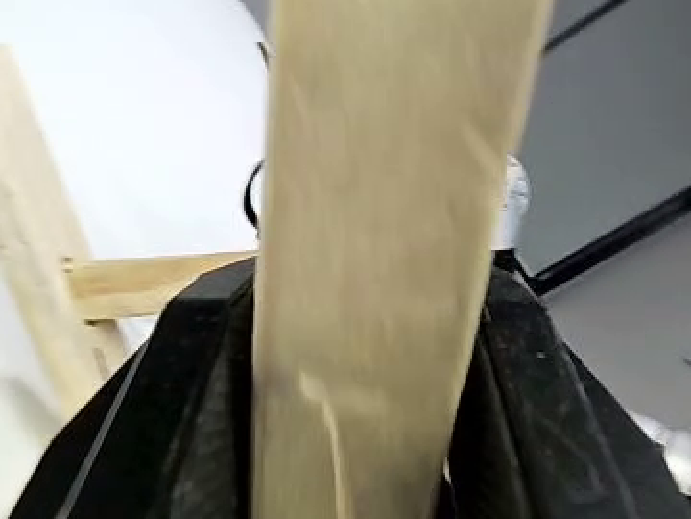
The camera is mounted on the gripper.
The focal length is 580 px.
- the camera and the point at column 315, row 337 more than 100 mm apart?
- nope
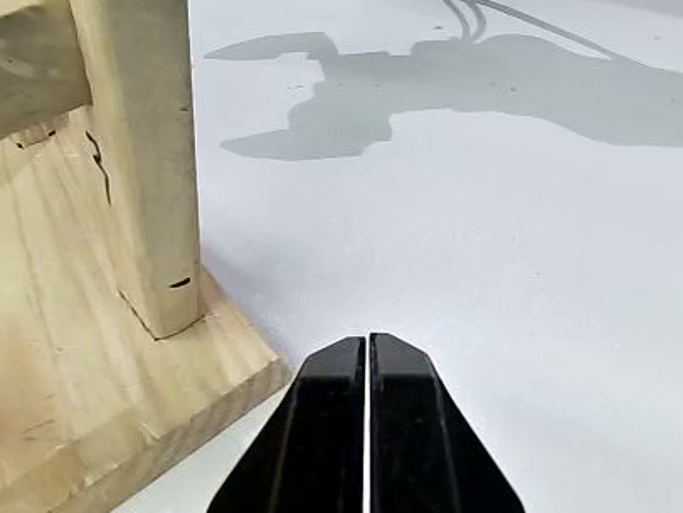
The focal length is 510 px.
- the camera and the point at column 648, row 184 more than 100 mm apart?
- yep
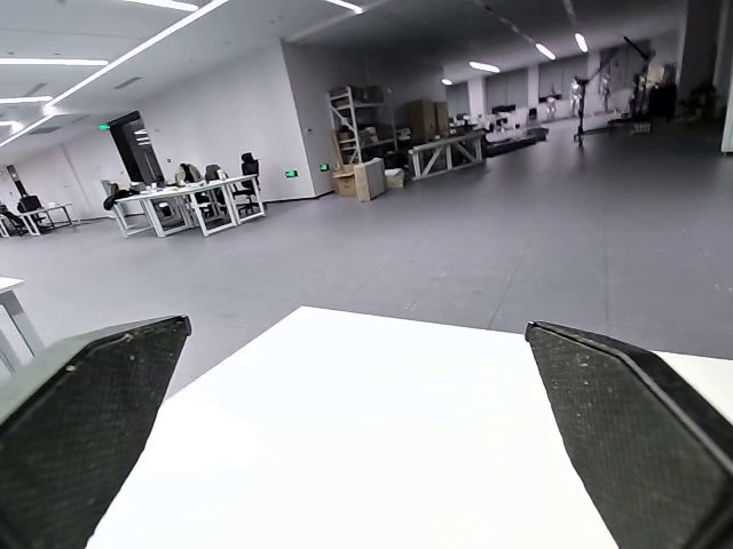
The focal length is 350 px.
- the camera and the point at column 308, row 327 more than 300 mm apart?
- yep
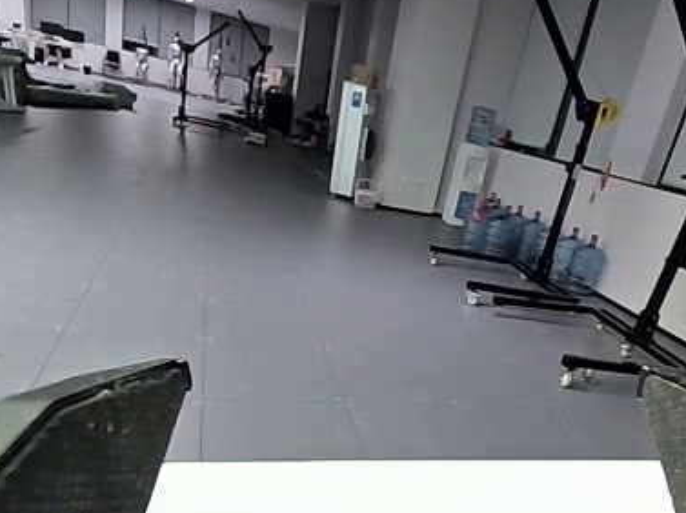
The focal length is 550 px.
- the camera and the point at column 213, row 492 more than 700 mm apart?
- nope
